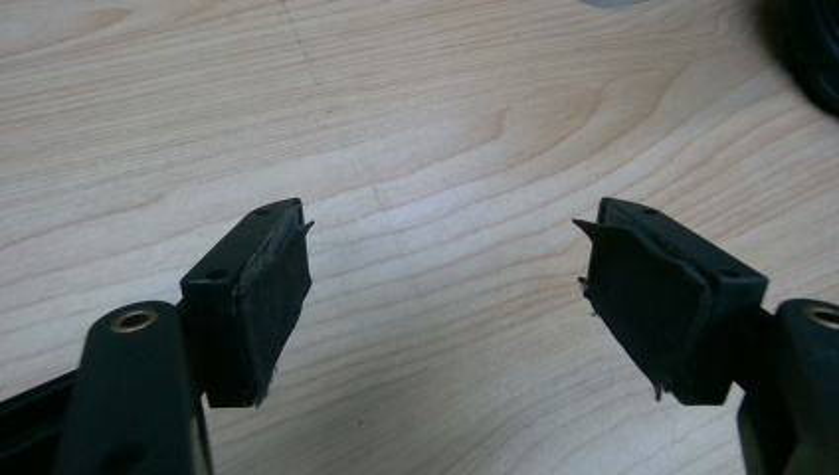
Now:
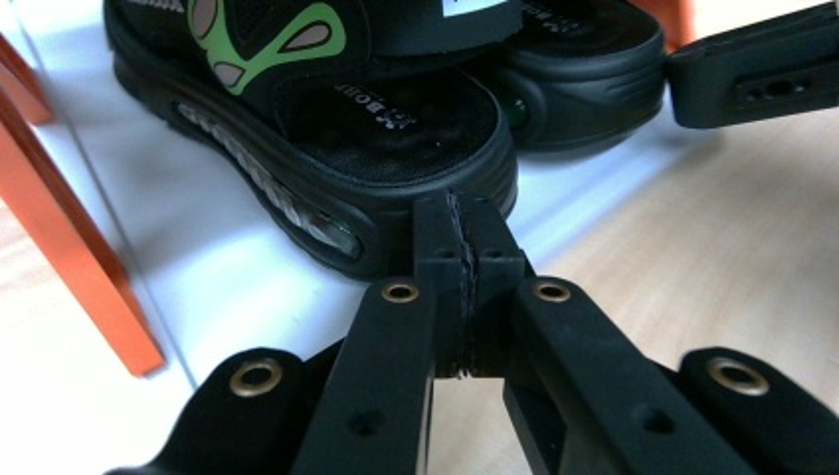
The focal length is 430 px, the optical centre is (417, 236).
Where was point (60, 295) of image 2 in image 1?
out of view
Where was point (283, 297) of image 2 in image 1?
out of view
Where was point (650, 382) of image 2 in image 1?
on the gripper
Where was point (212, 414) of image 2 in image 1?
on the gripper
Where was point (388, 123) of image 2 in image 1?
out of view
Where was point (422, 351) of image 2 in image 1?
on the gripper
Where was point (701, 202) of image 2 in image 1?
out of view
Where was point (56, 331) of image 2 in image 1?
out of view
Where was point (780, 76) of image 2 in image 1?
moved
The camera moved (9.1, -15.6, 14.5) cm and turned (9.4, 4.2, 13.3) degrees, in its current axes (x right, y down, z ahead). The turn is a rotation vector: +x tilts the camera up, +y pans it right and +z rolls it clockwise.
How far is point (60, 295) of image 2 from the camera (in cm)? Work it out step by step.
Same point in image 1: out of view, so can't triangulate
Depth ≈ 12.4 cm
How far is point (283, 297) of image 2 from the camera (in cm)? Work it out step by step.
Same point in image 1: out of view, so can't triangulate
Depth ≈ 12.1 cm
